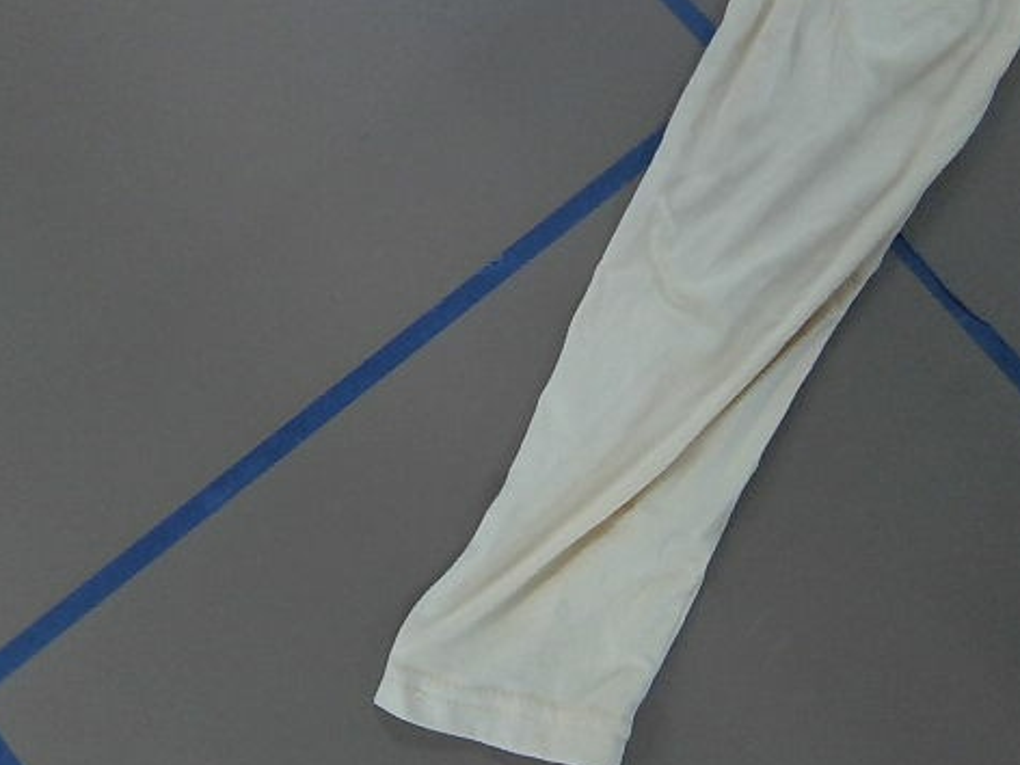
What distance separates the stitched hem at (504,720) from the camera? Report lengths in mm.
376

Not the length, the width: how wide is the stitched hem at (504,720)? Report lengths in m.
0.020

